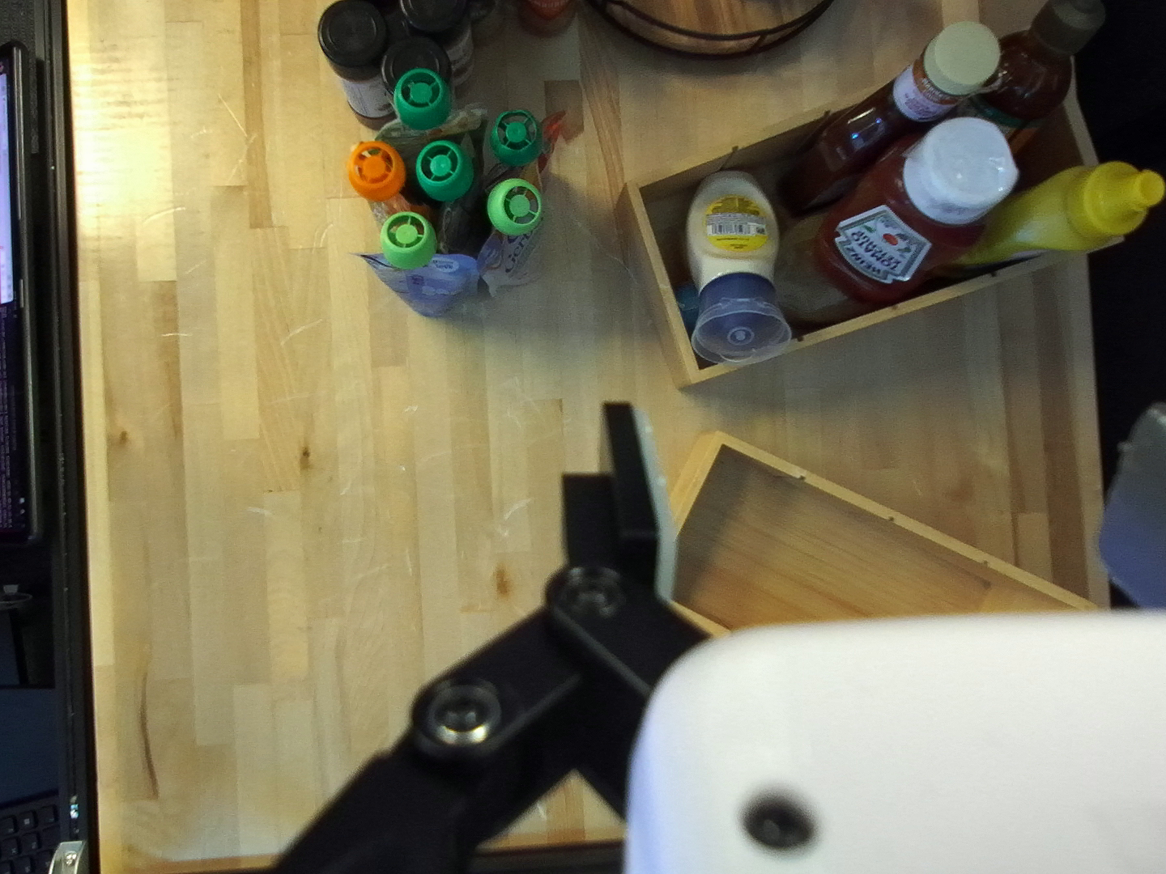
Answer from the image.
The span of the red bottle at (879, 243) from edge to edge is 0.071 meters.
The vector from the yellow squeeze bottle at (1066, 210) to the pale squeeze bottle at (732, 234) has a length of 0.191 meters.
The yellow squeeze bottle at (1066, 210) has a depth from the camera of 0.476 meters.
